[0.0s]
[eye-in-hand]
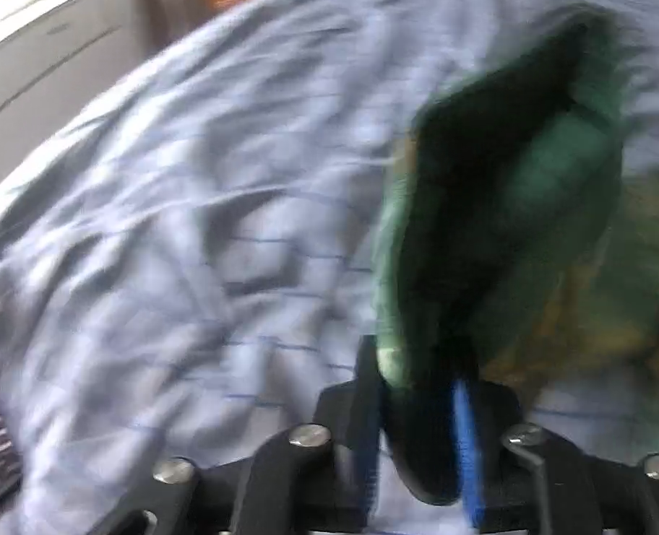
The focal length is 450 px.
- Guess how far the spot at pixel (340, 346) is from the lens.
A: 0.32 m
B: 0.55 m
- A: 0.32 m
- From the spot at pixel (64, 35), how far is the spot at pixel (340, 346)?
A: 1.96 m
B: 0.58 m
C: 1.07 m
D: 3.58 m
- A: 1.96 m
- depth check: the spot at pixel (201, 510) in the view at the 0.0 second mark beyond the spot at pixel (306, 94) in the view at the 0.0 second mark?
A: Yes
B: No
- B: No
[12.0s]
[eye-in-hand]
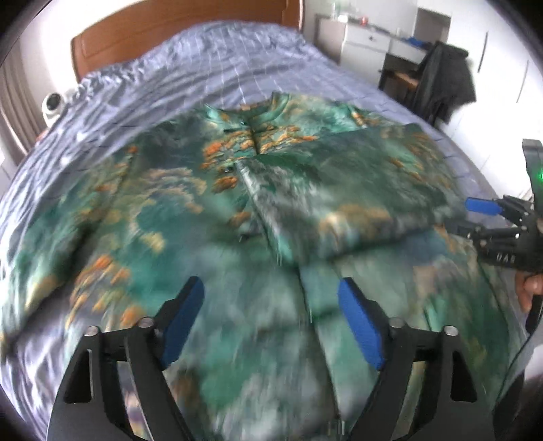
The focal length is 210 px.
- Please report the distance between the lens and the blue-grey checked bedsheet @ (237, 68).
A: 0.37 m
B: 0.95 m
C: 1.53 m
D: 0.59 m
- D: 0.59 m
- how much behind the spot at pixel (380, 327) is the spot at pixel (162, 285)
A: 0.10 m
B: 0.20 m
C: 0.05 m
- A: 0.10 m
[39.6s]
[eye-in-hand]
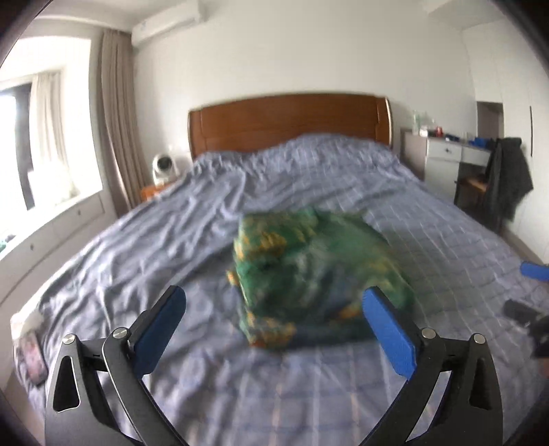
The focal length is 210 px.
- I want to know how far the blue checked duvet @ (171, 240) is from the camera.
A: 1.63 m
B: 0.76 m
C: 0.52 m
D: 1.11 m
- C: 0.52 m
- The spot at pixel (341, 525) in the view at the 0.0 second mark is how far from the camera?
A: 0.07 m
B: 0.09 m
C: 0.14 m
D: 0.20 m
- A: 0.07 m
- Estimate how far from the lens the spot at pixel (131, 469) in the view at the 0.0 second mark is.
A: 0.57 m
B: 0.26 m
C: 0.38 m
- B: 0.26 m
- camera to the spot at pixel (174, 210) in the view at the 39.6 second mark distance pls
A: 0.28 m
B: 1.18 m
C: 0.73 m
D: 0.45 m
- C: 0.73 m
